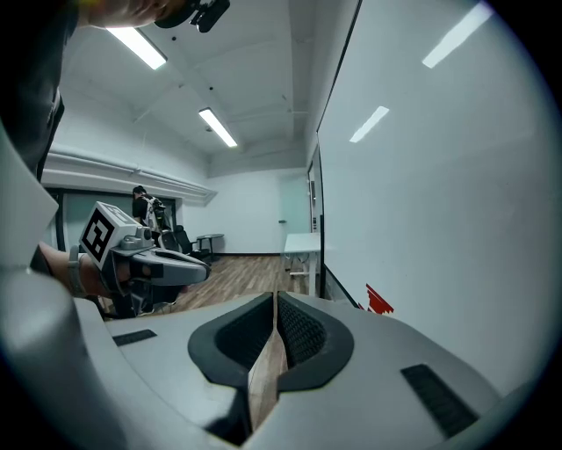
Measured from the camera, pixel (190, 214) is 3.4 m away.
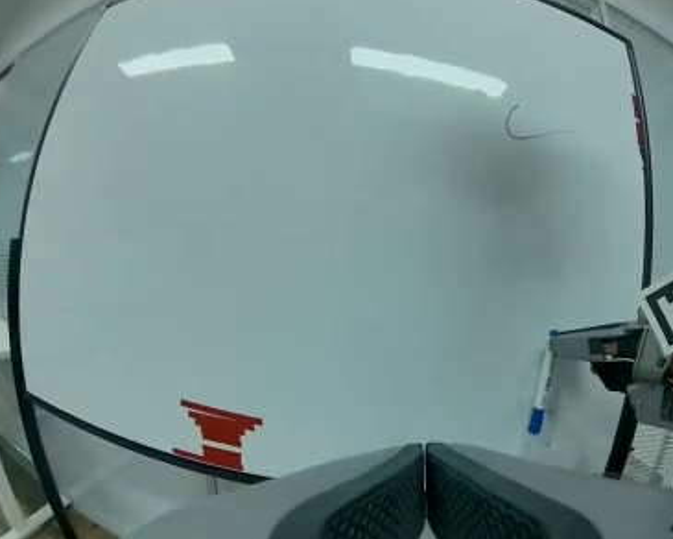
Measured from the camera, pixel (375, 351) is 0.3 m away.
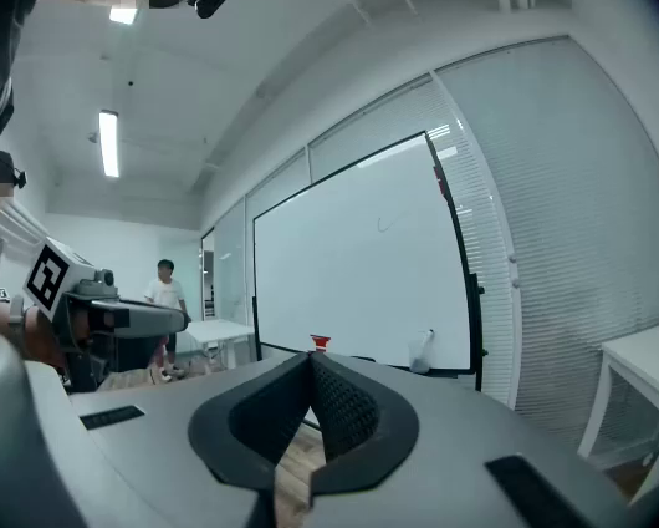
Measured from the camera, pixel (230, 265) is 2.3 m away.
